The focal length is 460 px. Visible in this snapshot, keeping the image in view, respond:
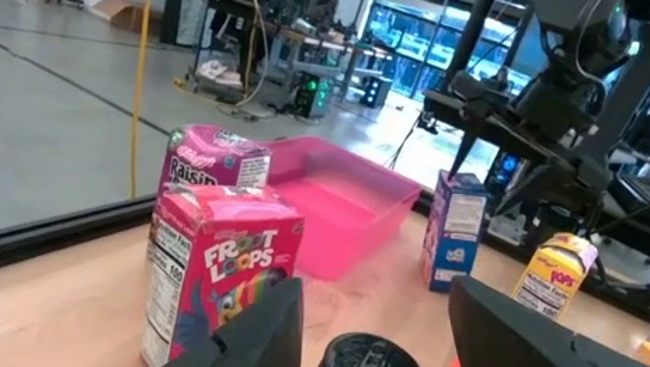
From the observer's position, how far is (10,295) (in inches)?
11.83

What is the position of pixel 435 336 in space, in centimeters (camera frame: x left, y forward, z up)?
(-10.4, 41.5, -14.3)

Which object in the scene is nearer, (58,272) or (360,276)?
(58,272)

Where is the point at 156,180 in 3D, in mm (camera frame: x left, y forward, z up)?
(938, 2547, 12)

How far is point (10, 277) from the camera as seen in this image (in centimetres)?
31.6

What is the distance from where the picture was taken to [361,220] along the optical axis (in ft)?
2.022

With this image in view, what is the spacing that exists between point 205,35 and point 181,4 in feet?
1.924

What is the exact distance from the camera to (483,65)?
4.101 feet

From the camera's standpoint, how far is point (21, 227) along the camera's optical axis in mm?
345

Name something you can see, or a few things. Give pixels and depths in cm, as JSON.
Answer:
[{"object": "pink cereal box", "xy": [219, 272], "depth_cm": 24.8}]

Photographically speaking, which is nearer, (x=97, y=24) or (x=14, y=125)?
(x=14, y=125)

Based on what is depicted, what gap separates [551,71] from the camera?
16.85 inches

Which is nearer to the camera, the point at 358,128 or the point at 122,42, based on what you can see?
the point at 358,128

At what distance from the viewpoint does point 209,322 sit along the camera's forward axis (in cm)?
25.7

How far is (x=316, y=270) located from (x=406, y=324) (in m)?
0.102

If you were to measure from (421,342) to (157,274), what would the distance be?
0.249 metres

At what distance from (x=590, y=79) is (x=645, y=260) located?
2.226ft

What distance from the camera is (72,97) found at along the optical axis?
3350mm
